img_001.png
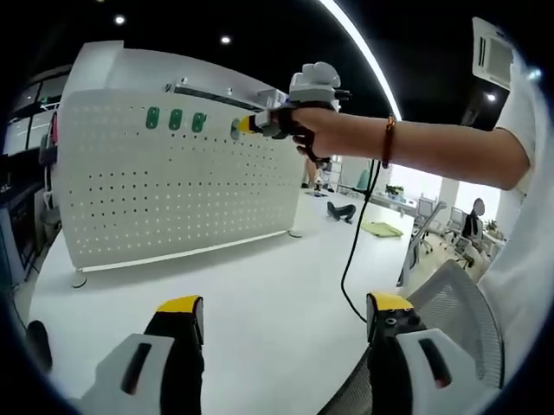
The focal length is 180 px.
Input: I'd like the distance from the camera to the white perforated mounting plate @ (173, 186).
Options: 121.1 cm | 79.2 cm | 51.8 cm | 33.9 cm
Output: 33.9 cm
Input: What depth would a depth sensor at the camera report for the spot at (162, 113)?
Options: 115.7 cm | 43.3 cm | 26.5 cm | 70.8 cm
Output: 26.5 cm
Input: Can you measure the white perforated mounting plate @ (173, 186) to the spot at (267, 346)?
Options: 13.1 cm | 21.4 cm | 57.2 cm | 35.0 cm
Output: 35.0 cm
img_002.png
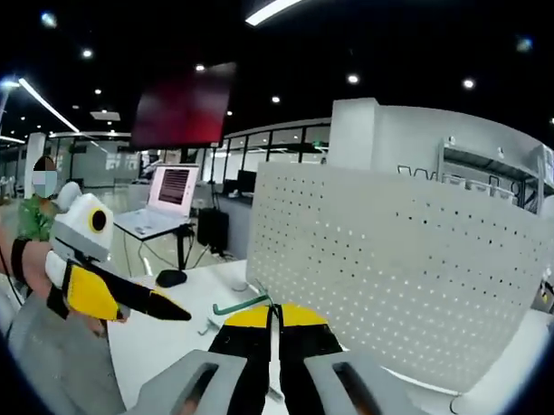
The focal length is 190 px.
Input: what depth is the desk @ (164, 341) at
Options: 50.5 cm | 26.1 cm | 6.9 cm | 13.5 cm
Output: 26.1 cm
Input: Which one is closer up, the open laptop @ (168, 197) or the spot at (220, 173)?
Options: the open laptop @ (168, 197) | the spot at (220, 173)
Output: the open laptop @ (168, 197)
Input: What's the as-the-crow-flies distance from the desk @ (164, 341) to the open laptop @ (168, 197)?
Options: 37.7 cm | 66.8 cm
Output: 66.8 cm
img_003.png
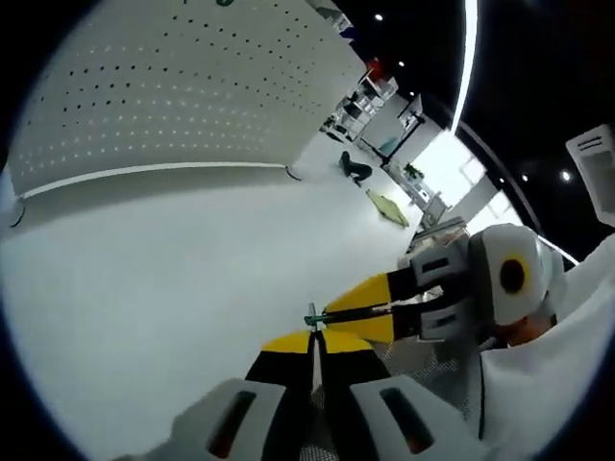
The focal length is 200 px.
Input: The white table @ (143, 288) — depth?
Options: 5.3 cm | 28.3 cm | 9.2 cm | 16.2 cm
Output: 16.2 cm
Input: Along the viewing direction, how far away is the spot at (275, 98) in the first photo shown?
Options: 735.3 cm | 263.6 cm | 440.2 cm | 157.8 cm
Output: 263.6 cm
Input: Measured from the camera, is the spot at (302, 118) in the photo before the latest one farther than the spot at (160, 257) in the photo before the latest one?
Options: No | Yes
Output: Yes
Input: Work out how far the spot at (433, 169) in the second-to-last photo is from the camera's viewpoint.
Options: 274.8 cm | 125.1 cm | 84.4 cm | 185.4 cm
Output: 185.4 cm
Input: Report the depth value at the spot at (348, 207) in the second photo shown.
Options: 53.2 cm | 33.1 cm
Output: 33.1 cm
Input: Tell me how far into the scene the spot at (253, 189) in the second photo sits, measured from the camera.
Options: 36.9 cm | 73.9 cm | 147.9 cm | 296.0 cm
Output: 296.0 cm
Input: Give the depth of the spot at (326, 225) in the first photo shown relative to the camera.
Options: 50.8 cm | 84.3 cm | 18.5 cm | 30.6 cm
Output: 84.3 cm
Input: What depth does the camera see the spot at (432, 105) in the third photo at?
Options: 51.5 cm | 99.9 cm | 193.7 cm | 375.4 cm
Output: 375.4 cm
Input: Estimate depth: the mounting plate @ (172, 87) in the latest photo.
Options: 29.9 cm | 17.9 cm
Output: 17.9 cm
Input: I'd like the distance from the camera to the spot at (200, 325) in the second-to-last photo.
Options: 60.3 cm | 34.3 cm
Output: 34.3 cm
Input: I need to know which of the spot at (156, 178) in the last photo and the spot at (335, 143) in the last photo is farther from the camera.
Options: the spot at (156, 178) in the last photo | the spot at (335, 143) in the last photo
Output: the spot at (335, 143) in the last photo
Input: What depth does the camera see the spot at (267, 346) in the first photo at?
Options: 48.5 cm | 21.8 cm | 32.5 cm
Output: 21.8 cm
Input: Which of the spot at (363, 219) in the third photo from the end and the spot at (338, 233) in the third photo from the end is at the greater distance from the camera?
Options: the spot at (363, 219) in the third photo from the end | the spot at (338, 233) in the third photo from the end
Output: the spot at (363, 219) in the third photo from the end
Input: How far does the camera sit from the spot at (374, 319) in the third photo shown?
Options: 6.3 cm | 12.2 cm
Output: 12.2 cm
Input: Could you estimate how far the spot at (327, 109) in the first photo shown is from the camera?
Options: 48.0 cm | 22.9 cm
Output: 22.9 cm
